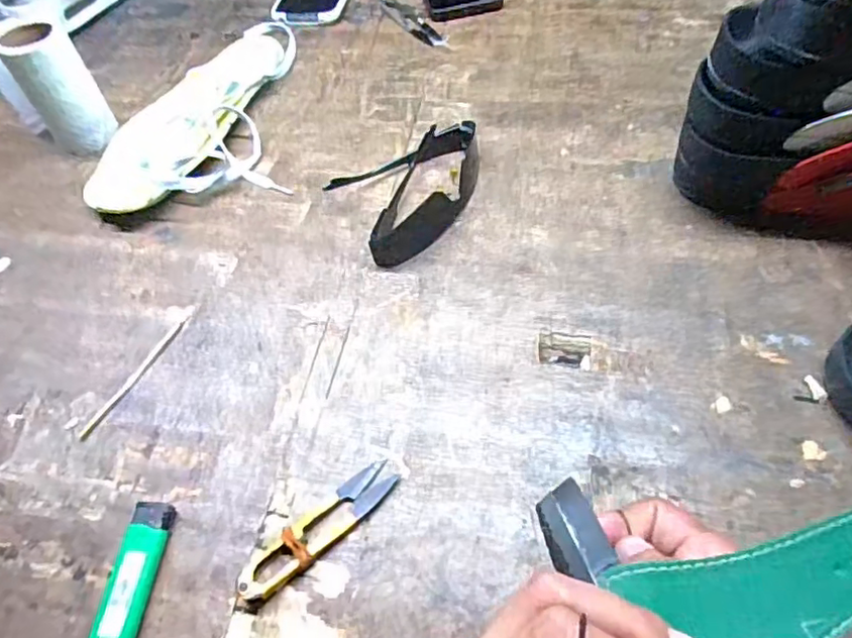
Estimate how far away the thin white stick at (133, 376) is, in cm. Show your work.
Edge pixels: (197, 307), (79, 439)
Real size ≈ 12.2 cm
Size in pixels = √((197 − 79)² + (439 − 307)²) = 177 px
Focal length ≈ 610 px
Depth = focal length × real size ÷ size in pixels = 610 × 12.2 ÷ 177 = 42.0 cm
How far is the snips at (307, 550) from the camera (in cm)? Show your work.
Edge pixels: (237, 603), (391, 472)
Real size ≈ 11.3 cm
Size in pixels = √((391 − 237)² + (603 − 472)²) = 202 px
Depth = focal length × real size ÷ size in pixels = 610 × 11.3 ÷ 202 = 34.1 cm
